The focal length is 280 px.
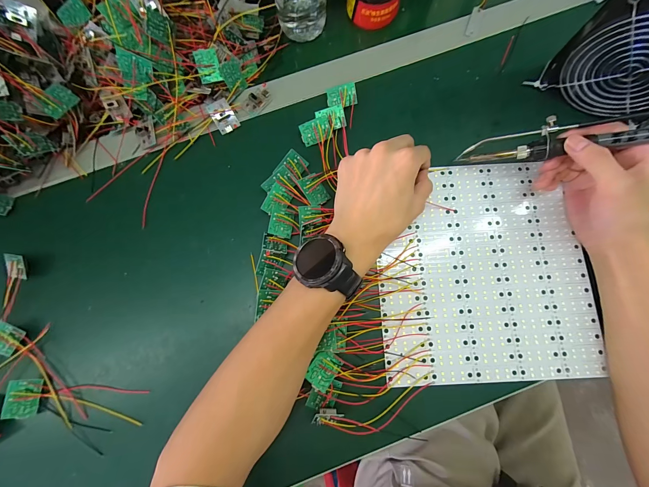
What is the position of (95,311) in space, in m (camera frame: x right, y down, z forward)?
(-0.251, 0.074, 0.309)

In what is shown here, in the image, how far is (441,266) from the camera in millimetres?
312

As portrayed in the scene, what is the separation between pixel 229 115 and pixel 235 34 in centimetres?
9.6

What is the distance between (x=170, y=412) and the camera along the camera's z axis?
0.29 metres

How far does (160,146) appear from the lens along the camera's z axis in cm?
33.9

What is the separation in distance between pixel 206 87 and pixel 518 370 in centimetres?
47.5

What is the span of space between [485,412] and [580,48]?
487mm

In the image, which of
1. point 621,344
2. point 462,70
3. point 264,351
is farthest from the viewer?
point 462,70

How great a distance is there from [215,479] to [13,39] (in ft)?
1.62

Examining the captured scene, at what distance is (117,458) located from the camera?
0.928 ft

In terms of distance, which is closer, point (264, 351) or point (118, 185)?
point (264, 351)

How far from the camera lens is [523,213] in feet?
1.05

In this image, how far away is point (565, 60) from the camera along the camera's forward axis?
1.024ft

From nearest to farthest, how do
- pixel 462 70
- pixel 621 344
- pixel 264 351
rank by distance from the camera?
pixel 264 351 → pixel 621 344 → pixel 462 70

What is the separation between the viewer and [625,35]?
26.5 cm

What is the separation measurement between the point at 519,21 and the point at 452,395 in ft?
1.54

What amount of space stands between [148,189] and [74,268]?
11.7 centimetres

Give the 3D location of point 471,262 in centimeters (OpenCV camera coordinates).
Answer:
(16.3, 2.2, 31.2)

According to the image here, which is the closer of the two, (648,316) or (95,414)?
(648,316)

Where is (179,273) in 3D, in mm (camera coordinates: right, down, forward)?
(-162, 34, 315)

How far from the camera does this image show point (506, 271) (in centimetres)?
31.0

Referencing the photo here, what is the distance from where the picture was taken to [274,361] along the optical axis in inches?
9.09

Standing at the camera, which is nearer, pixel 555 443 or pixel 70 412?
pixel 70 412
